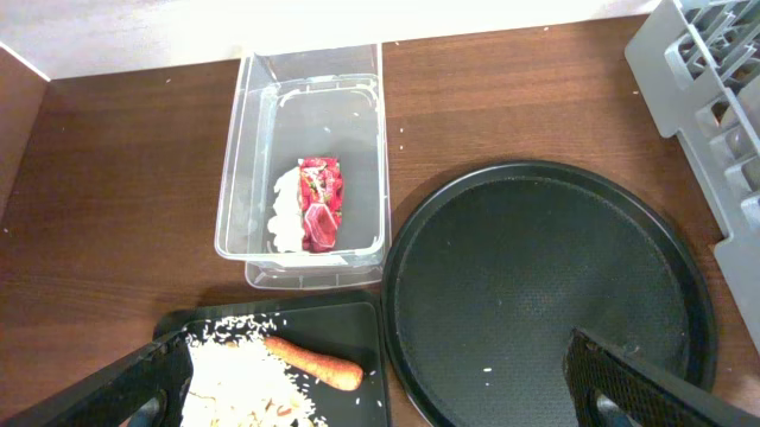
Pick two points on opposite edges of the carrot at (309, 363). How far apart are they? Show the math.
True size ≈ 12.1 cm
Edges: (267, 349), (362, 381)
Size in the image = √((362 - 267)² + (381 - 349)²) = 100 px
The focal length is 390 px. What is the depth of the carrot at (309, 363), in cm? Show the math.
Depth = focal length · true size / size in the image = 390 · 12.1 / 100 = 47.2 cm
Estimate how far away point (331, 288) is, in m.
0.488
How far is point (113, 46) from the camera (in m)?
0.612
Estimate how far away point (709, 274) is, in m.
0.453
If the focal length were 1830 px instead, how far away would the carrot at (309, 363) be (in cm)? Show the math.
Depth = focal length · true size / size in the image = 1830 · 12.1 / 100 = 221.4 cm
